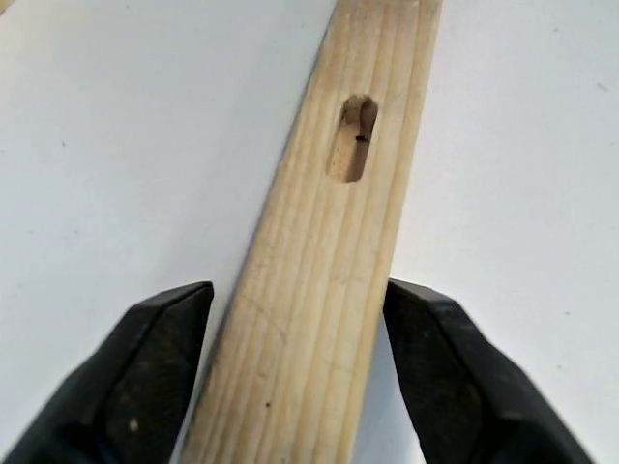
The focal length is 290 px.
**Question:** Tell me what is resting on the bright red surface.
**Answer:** The surface is white rather than red, and a wooden piece is resting on it.

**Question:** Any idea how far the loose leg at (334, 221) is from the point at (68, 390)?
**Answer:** Around 7 cm, point to point.

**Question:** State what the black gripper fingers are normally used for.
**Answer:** Grasping and holding objects

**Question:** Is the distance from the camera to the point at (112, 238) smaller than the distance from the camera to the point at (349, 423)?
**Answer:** No

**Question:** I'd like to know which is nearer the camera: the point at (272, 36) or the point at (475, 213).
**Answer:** The point at (475, 213).

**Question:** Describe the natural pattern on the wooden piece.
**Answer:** Lengthwise wood grain lines

